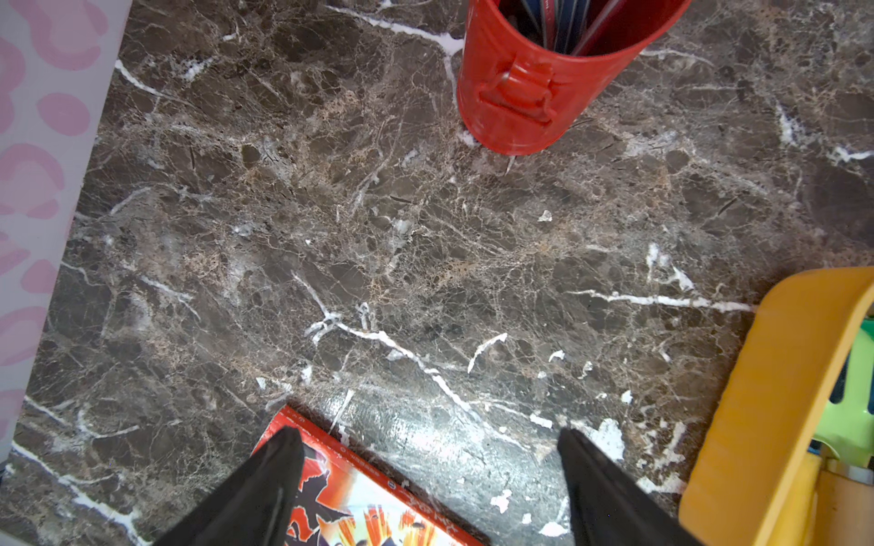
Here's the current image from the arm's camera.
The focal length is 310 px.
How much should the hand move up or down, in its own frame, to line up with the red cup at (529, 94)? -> 93 mm up.
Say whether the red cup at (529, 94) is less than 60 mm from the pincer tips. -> No.
